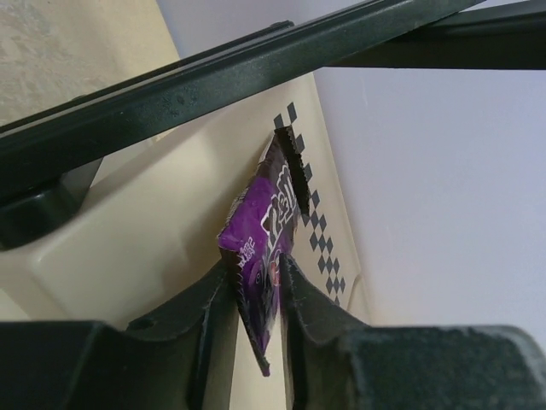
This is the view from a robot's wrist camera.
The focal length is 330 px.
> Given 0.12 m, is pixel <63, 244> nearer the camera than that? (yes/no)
yes
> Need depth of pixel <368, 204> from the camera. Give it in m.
0.495 m
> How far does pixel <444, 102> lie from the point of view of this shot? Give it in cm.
38.8 cm
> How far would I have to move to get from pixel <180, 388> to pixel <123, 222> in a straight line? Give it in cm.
6.4 cm
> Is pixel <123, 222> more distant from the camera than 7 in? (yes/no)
no
